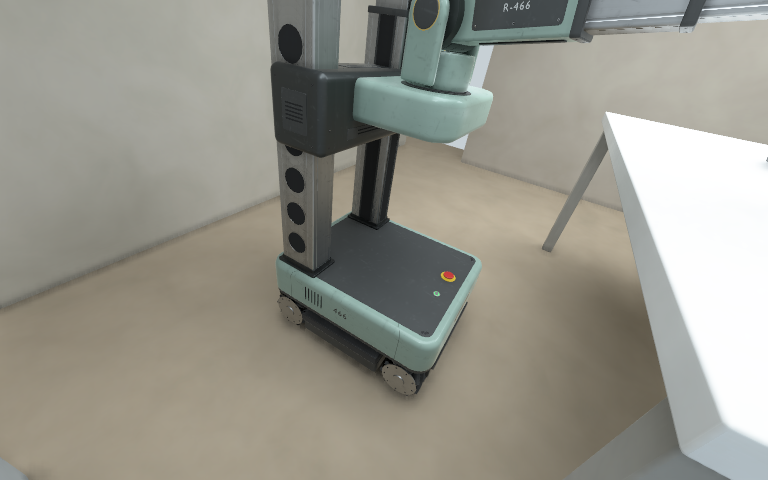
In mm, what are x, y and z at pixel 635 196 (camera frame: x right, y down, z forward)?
(391, -68, 466)

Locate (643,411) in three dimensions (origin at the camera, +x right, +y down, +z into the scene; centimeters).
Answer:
(82.4, 54.5, 95.2)

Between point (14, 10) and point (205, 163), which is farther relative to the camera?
point (205, 163)

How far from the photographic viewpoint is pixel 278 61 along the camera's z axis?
61.6cm

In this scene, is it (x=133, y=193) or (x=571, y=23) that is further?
(x=133, y=193)

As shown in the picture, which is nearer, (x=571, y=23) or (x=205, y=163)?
(x=571, y=23)

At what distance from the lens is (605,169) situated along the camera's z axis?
2248 millimetres

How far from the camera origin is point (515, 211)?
205.6 cm

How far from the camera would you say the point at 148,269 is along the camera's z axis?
116.4cm

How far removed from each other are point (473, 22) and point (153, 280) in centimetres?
129.9

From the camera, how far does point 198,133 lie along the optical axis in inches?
49.30

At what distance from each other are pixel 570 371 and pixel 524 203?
1411mm

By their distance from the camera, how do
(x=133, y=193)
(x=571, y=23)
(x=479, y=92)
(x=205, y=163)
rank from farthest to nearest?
1. (x=205, y=163)
2. (x=133, y=193)
3. (x=479, y=92)
4. (x=571, y=23)

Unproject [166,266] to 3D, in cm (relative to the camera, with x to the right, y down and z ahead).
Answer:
(-86.4, 10.5, 119.0)

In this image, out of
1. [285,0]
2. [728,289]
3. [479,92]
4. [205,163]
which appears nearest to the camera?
[728,289]

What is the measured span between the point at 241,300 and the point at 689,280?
3.829ft

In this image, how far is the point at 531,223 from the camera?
1.938 meters

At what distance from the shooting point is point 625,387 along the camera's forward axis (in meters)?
1.016

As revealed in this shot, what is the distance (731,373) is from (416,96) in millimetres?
569

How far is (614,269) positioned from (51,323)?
93.60 inches

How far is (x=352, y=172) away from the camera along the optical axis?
223.3cm

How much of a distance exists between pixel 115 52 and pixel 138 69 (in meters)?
0.069

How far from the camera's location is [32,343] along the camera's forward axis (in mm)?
868
